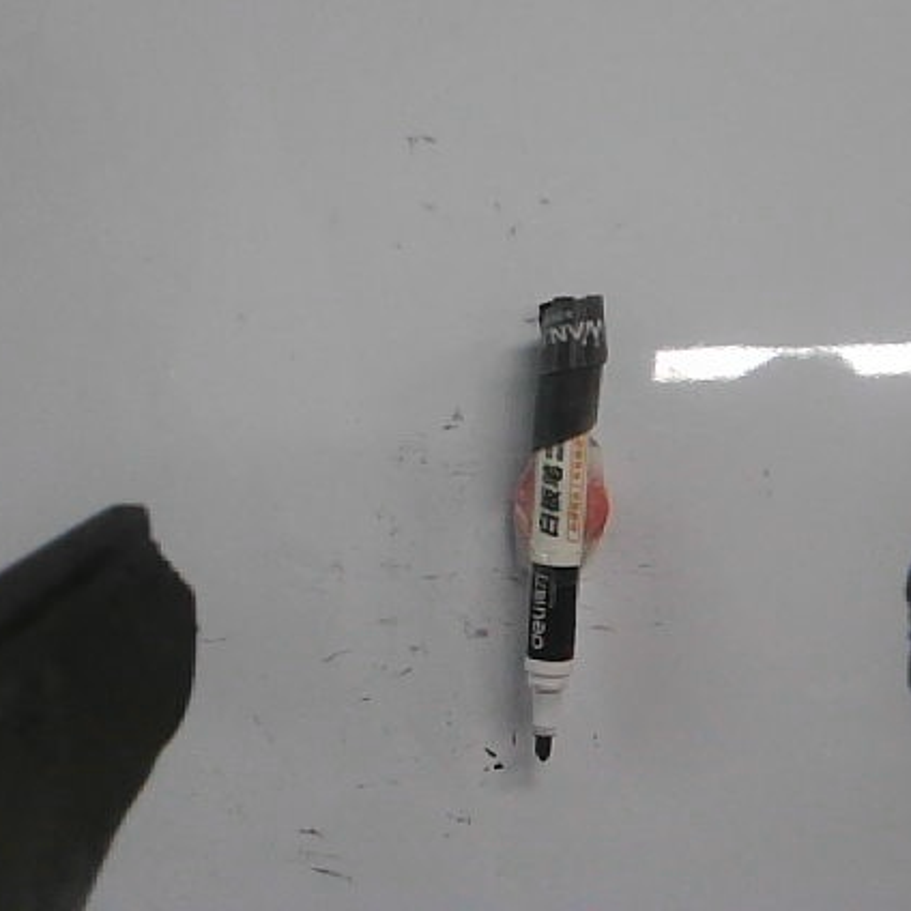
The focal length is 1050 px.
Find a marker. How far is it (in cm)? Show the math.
Position in the image: (574, 353)
Edges: (565, 686), (571, 298)
Span in pixels = sqrt((571 - 565)**2 + (686 - 298)**2) = 388 px
Physical span ~ 11.6 cm
Depth = focal length * physical span / span in pixels = 1050 * 11.6 / 388 = 31.4 cm
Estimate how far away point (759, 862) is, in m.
0.33
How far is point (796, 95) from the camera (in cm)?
34.6
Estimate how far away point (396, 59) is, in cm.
35.2
